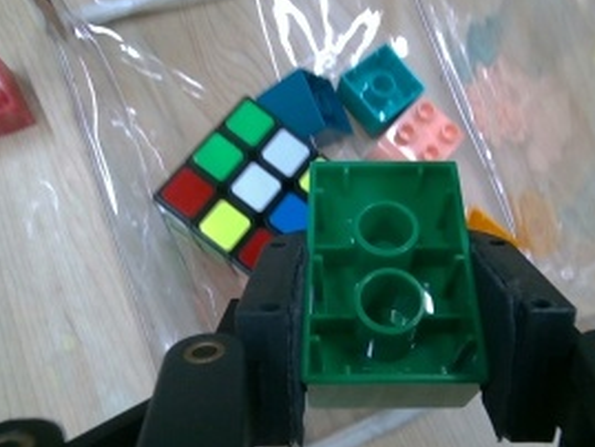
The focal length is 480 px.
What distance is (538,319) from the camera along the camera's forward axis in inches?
2.42

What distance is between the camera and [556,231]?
0.840 feet

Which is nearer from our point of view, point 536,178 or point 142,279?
point 142,279

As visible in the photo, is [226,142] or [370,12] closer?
[226,142]

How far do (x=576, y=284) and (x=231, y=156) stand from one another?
0.648ft

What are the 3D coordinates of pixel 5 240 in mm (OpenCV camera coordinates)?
(-132, 8, 233)

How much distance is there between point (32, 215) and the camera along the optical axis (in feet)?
0.774

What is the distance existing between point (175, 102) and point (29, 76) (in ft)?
0.230

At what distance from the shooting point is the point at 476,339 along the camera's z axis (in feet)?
0.244

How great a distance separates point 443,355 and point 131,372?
18.3cm

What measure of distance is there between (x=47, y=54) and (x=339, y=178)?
0.219m

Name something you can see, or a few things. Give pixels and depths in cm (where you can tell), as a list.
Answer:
- teal brick (381, 87): 24.4 cm
- green brick (392, 288)
- puzzle cube (237, 191): 18.7 cm
- pink brick (419, 136): 23.9 cm

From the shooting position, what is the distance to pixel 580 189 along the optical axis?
263mm

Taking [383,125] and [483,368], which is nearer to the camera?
[483,368]

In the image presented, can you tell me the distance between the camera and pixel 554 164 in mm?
264

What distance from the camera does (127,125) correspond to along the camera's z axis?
249 mm

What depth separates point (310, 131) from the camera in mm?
227

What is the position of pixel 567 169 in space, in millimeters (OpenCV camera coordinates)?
(156, -31, 264)
